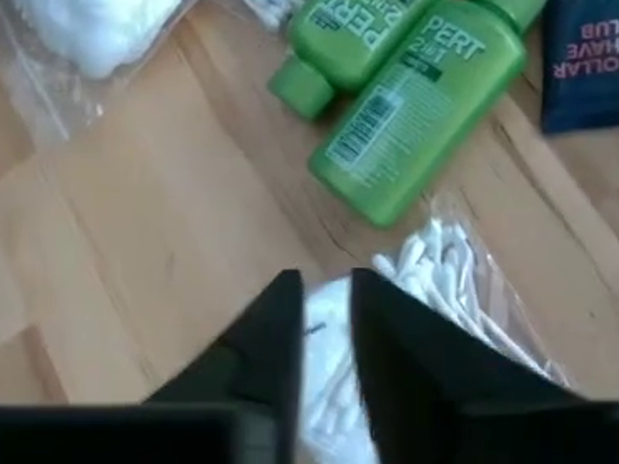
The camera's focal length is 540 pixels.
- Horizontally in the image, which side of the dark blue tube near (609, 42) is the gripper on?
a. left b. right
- a
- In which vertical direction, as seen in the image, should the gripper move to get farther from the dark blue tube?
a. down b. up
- a
